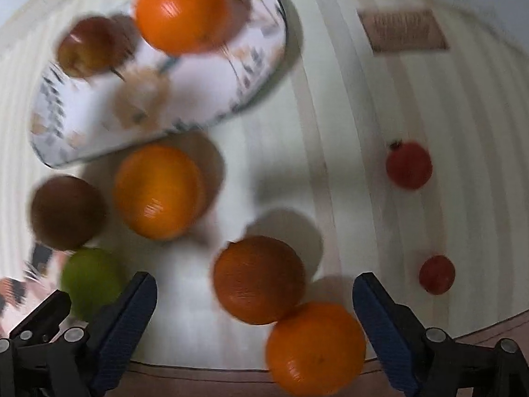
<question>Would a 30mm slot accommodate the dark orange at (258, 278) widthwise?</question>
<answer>No.</answer>
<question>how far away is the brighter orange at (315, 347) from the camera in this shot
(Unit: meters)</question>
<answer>0.141m.</answer>
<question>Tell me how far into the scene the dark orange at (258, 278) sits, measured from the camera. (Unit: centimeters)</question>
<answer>15.0cm.</answer>
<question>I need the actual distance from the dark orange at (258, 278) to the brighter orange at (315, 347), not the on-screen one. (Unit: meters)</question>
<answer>0.051m.</answer>
